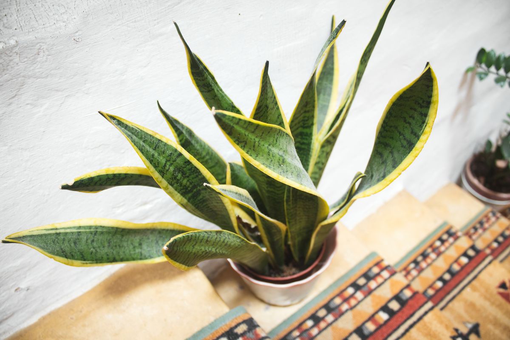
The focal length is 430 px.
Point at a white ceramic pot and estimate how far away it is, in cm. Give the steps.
Pixel: (291, 283)
Edge pixels: (253, 292), (330, 261)
Span in pixels = sqrt((330 - 253)^2 + (292 - 261)^2) = 83 px
Actual span ≈ 14.7 cm
Depth = focal length * actual span / span in pixels = 430 * 14.7 / 83 = 76.2 cm
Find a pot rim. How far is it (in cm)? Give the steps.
Pixel: (301, 280)
Edge pixels: (245, 279), (333, 253)
Span in pixels = sqrt((333 - 245)^2 + (279 - 253)^2) = 92 px
Actual span ≈ 15.6 cm
Depth = focal length * actual span / span in pixels = 430 * 15.6 / 92 = 72.9 cm
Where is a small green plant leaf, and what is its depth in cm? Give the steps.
Pixel: (309, 109)
Edge pixels: (303, 166), (342, 20)
Span in pixels = sqrt((342 - 303)^2 + (166 - 20)^2) = 151 px
Actual span ≈ 22.2 cm
Depth = focal length * actual span / span in pixels = 430 * 22.2 / 151 = 63.2 cm
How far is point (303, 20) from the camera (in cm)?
71.8
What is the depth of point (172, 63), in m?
0.639
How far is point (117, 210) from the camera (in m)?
0.739
